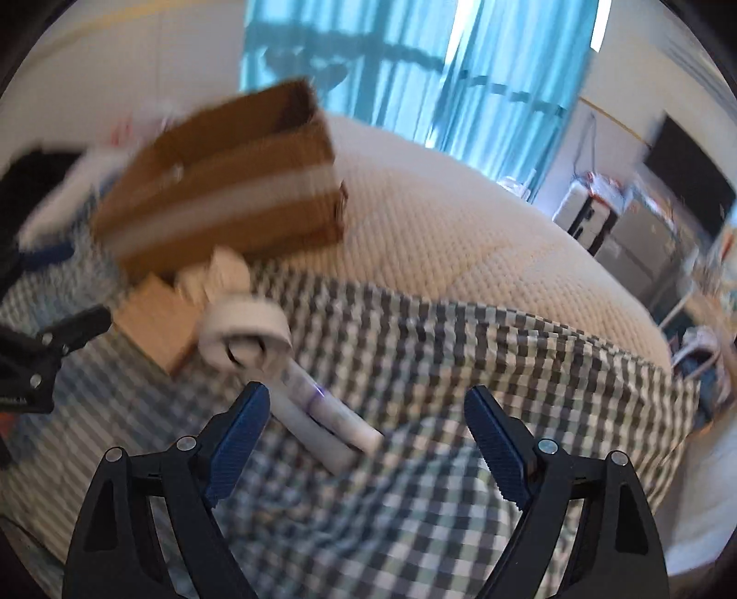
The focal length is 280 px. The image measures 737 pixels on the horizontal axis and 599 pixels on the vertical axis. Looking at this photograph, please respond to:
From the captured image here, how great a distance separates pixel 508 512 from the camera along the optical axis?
0.127 m

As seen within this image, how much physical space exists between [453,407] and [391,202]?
0.777ft

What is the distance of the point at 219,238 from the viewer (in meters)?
0.243

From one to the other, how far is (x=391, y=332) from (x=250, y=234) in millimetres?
164

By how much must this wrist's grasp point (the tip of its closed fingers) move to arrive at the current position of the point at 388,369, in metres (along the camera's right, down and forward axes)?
(0.016, 0.015, 0.112)

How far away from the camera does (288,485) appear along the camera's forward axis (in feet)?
0.613

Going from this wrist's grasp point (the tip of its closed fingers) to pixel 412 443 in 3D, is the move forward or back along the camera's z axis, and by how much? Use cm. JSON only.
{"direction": "forward", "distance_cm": 6.6}

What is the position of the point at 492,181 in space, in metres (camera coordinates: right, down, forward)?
(0.229, -0.235, 0.451)

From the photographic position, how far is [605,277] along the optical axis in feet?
0.917

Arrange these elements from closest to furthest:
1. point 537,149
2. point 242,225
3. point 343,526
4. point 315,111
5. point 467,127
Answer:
point 343,526
point 315,111
point 242,225
point 537,149
point 467,127

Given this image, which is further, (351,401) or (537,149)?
(537,149)

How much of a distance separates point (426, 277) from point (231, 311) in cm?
17.9

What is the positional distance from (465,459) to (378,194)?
0.299 m

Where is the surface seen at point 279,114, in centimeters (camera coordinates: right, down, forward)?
(-12.9, -28.5, 32.9)

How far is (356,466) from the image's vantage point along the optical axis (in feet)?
0.607

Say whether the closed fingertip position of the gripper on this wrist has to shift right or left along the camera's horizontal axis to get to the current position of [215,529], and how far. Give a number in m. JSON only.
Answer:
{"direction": "left", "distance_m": 0.034}

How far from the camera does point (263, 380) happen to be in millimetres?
233

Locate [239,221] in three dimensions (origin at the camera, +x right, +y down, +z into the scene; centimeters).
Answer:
(-12.0, -8.1, 23.7)

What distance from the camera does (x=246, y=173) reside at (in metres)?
0.198

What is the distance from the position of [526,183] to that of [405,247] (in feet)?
6.142

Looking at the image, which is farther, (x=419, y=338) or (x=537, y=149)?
(x=537, y=149)

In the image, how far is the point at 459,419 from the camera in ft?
0.668

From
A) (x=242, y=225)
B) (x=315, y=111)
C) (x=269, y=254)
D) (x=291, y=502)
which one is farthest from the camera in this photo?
(x=269, y=254)

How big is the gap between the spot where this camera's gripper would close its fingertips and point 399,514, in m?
0.091

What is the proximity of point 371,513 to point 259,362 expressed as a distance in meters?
0.164

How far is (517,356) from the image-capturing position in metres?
0.204

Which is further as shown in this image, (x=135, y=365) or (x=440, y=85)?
(x=440, y=85)
